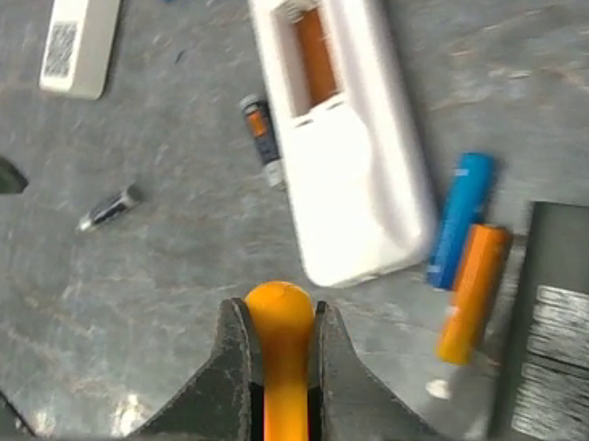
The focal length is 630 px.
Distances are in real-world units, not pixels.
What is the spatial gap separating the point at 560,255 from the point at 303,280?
10.1 centimetres

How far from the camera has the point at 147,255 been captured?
0.991 feet

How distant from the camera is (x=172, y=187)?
294mm

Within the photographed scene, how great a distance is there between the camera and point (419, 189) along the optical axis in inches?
7.71

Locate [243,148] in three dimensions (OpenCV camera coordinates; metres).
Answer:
(-0.021, -0.030, 0.267)

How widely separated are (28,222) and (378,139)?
26.2cm

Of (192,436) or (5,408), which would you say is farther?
(5,408)

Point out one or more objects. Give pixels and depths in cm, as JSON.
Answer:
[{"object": "orange screwdriver", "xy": [282, 417], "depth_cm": 14.4}]

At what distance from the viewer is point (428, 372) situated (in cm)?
20.1

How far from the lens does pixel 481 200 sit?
0.19 m

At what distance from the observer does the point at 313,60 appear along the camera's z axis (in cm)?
23.1

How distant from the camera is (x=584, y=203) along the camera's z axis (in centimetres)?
17.6

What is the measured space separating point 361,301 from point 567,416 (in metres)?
0.08

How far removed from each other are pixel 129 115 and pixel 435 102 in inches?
6.82

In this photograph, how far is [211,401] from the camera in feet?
0.30

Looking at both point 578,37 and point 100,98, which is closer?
point 578,37

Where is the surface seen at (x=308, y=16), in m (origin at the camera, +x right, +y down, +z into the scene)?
(0.005, -0.075, 0.236)

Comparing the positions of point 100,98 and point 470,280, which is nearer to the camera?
point 470,280
